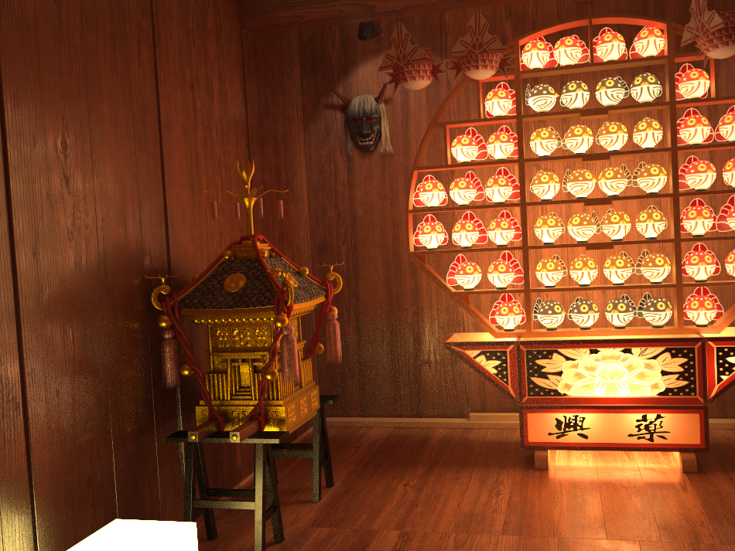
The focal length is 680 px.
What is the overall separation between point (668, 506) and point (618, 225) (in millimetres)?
1313

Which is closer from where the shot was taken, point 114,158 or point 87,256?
point 87,256

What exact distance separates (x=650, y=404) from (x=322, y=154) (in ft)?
8.00

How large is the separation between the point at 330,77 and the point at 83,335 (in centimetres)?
253

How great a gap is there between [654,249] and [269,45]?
2.49 m

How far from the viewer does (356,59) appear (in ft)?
14.0

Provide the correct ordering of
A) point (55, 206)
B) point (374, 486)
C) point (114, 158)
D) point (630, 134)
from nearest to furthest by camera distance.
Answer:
point (55, 206) → point (114, 158) → point (374, 486) → point (630, 134)

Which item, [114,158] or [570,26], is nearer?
[114,158]

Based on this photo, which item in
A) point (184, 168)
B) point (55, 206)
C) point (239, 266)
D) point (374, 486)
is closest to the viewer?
point (55, 206)

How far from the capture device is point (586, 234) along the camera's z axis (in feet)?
11.0

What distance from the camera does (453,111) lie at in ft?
13.5

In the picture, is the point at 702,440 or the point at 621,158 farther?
the point at 621,158

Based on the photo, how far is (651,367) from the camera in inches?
125

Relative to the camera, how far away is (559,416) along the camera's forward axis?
3.31m

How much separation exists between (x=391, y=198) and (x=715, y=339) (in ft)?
6.65

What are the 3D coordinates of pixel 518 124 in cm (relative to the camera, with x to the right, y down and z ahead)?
(76, -76, 340)

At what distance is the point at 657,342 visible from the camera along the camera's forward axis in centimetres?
316

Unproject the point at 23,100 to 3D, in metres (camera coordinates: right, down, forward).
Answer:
(-1.03, -0.53, 2.13)

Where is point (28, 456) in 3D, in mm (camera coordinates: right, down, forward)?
(-1005, 538, 2108)

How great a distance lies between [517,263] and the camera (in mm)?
3526

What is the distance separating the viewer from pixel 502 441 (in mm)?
3769

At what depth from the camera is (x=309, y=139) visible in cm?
437

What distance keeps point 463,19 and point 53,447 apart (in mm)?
3180
